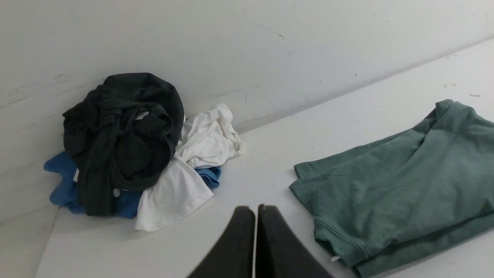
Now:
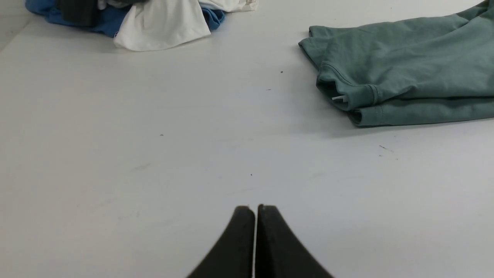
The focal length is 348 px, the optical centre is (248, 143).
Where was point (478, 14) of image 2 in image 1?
[431, 126]
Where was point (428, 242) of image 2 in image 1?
out of view
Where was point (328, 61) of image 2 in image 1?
[318, 216]
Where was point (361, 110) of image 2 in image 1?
[358, 268]
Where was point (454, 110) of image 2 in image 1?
[434, 243]
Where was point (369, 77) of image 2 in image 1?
[356, 227]
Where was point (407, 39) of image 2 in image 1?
[378, 172]
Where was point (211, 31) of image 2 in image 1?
[213, 191]
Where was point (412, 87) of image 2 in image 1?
[393, 239]
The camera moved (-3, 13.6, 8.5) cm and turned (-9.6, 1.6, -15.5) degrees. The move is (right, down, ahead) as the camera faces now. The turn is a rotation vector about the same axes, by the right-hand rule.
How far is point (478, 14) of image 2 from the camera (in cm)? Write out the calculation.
Same point in image 1: (431, 126)
Lens distortion: small
Without the rotation = (431, 126) rotated by (9.6, -1.6, 15.5) degrees = (426, 117)
Shift in y = 117 - 14 = 103 px
Pixels from centre = 117 - 143 = -26 px
Depth = (focal length × move down - pixels from centre × move ahead) / shift = (348 × 13.6 - (-26) × 8.5) / 103 = (4732.8 - (-221)) / 103 = 4953.8 / 103 = 48.1 cm
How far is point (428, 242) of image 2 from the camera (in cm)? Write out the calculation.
Same point in image 1: out of view, so can't triangulate
Depth by eye ≈ 25.4 cm
